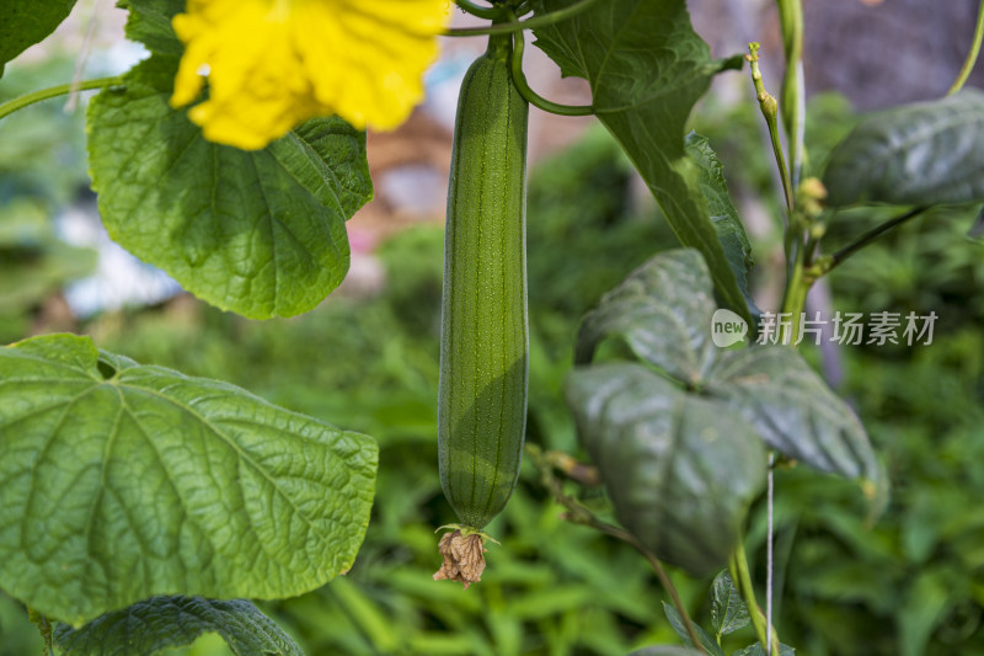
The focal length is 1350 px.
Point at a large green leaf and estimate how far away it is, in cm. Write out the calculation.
Pixel: (225, 198)
Endpoints: (90, 134), (348, 255)
Size in pixels = sqrt((348 - 90)^2 + (255 - 134)^2) = 285 px
True size: about 17.8 cm
Depth = focal length * true size / size in pixels = 1350 * 17.8 / 285 = 84.3 cm
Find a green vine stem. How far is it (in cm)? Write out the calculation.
Pixel: (607, 528)
Endpoints: (525, 449), (705, 651)
Size in pixels = sqrt((705 - 525)^2 + (651 - 449)^2) = 271 px
True size: about 15.4 cm
Depth = focal length * true size / size in pixels = 1350 * 15.4 / 271 = 76.7 cm
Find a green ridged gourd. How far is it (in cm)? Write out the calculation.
Pixel: (486, 293)
Endpoints: (475, 526), (497, 35)
Size in pixels = sqrt((497 - 475)^2 + (526 - 35)^2) = 491 px
True size: about 29.6 cm
Depth = focal length * true size / size in pixels = 1350 * 29.6 / 491 = 81.4 cm
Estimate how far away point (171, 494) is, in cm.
77.9
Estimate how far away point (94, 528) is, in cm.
76.3
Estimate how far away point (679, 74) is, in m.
0.73
